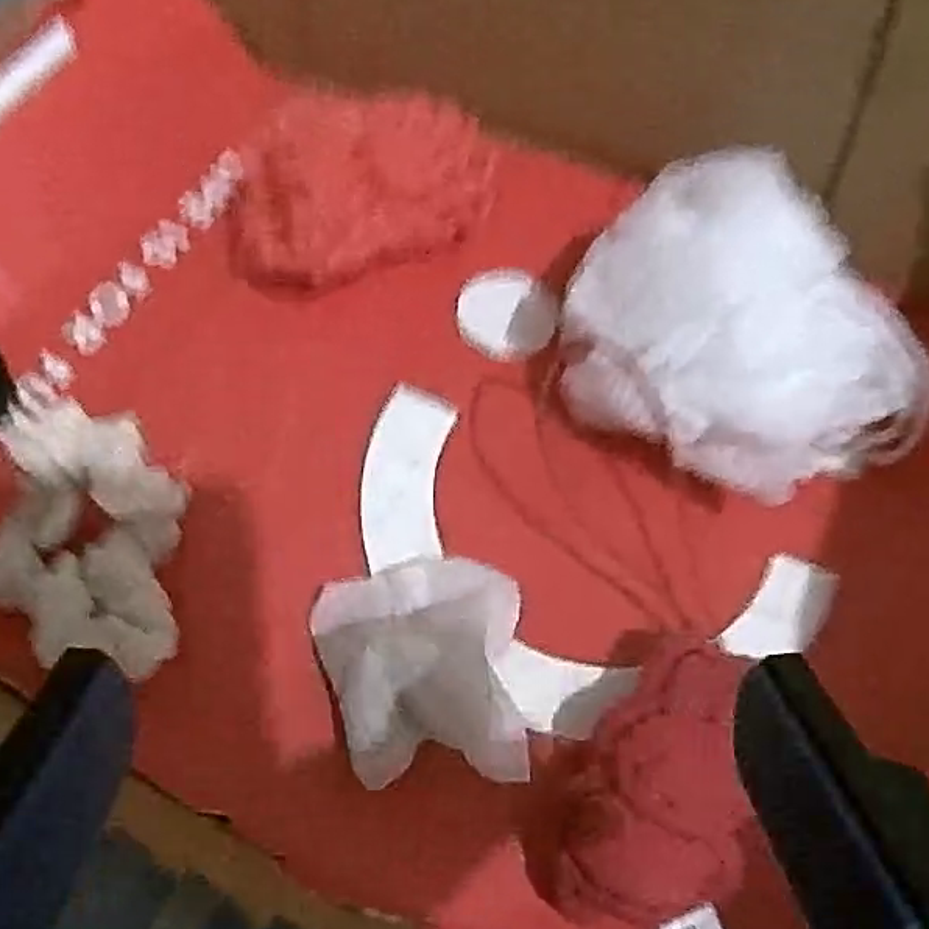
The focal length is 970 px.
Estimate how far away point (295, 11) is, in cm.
35.2
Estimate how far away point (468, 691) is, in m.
0.216
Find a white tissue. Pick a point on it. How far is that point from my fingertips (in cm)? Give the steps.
Where the fingertips would meet: pixel (434, 678), depth ≈ 12.9 cm
White tissue: pixel (413, 646), depth ≈ 22.4 cm
Forward = object depth − fingertip depth = 22.4 − 12.9 = 9.5 cm
Right of the fingertips ≈ -0.4 cm
Down from the fingertips ≈ 1.9 cm
Straight-line distance = √(forward² + right² + down²) = √(9.5² + (-0.4)² + 1.9²) = 9.7 cm
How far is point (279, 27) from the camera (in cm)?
36.1
